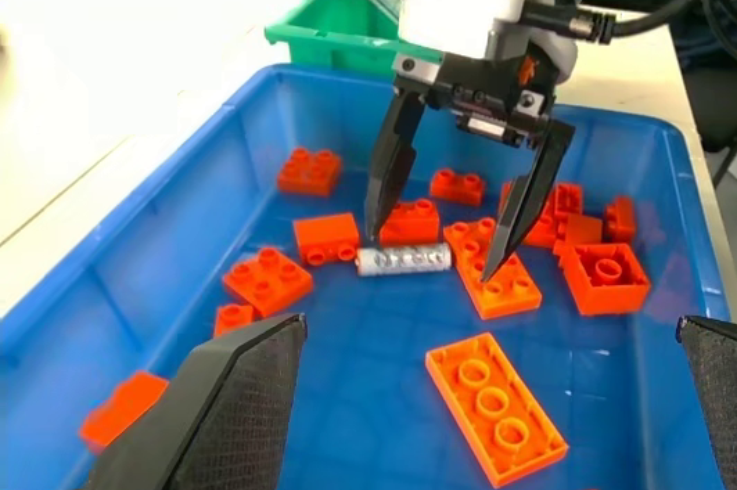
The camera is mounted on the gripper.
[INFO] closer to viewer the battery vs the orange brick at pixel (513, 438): orange brick
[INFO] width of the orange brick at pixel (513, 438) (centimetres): 3.0
